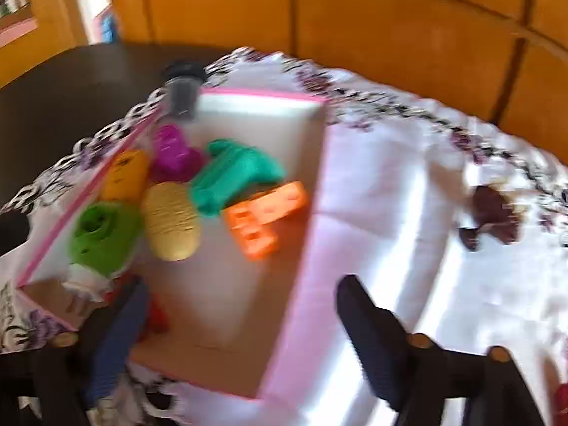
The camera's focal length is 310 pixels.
Would the yellow corn toy mostly fit inside a crop of the image's right half? Answer: No.
Is the right half of the image free of the dark jar? Answer: Yes.
